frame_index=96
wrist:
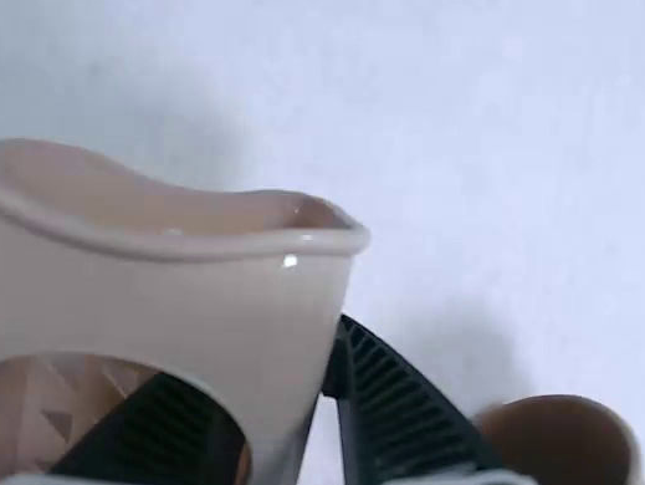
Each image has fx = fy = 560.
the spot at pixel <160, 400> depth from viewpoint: 12.1 cm
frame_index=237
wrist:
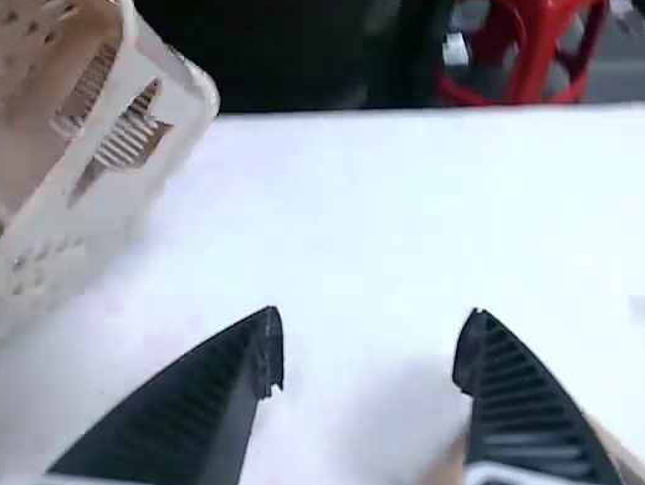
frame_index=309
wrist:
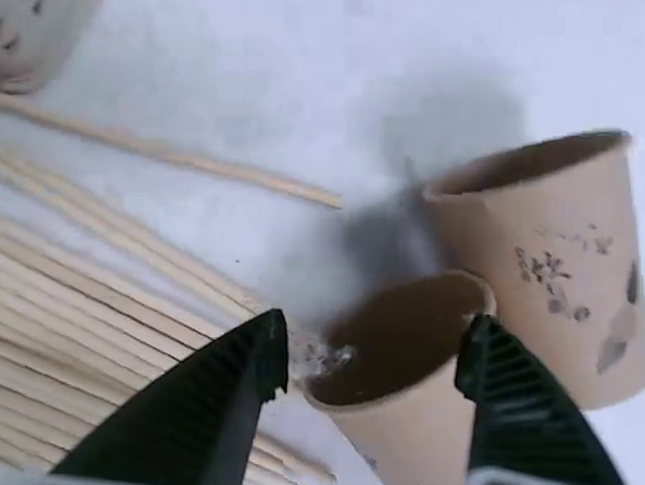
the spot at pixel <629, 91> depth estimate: 25.9 cm
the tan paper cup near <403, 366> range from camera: 23.2 cm
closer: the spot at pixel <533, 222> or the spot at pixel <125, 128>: the spot at pixel <533, 222>
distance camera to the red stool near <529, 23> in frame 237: 104.3 cm
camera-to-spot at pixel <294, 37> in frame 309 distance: 22.9 cm
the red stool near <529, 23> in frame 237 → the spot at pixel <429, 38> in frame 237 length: 54.8 cm
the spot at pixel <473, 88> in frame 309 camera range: 24.5 cm
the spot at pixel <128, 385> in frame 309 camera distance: 21.8 cm
